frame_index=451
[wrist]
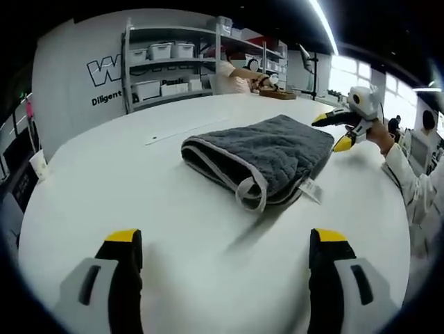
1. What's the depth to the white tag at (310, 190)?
Around 18.2 centimeters.
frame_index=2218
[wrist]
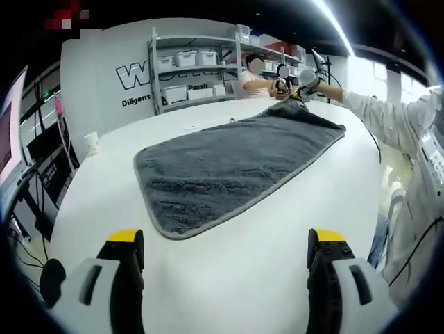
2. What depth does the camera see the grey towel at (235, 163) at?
Around 26.9 centimeters.
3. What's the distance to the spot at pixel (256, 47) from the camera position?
Around 232.3 centimeters.
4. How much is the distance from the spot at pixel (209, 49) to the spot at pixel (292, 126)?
Around 300.6 centimeters.
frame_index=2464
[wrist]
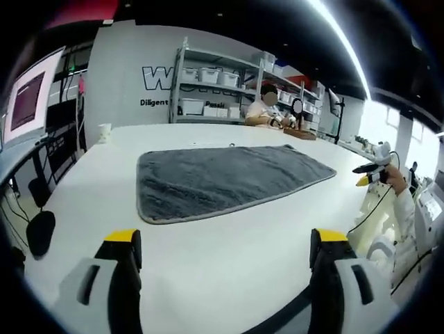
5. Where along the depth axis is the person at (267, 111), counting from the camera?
Around 169.4 centimeters.
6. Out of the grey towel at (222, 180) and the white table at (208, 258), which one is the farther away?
The grey towel.
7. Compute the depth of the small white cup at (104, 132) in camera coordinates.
Around 47.7 centimeters.
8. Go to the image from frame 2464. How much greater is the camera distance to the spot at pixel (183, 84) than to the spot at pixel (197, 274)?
Around 204.5 centimeters.
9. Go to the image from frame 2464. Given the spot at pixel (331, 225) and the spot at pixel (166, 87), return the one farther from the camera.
The spot at pixel (166, 87).
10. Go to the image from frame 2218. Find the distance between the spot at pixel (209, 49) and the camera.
Around 232.2 centimeters.
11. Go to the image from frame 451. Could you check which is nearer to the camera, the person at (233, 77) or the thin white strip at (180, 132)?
The thin white strip.
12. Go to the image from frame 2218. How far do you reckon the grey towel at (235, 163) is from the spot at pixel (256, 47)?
Around 334.1 centimeters.
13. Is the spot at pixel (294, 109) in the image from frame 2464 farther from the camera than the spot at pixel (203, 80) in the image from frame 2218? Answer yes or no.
No.
